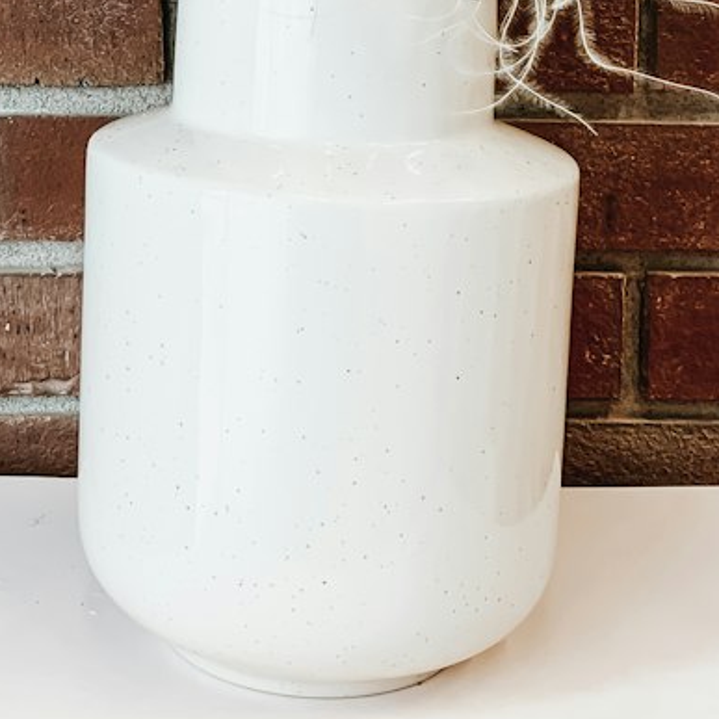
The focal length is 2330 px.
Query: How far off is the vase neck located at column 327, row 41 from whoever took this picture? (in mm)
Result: 792 mm
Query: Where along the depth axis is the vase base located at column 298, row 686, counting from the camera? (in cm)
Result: 82.5 cm
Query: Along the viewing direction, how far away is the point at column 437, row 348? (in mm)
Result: 781 mm
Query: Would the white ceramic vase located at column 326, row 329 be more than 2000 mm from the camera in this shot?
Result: no
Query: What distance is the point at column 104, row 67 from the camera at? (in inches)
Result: 40.5 in
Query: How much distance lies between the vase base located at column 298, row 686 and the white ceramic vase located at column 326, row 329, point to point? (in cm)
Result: 14.0 cm
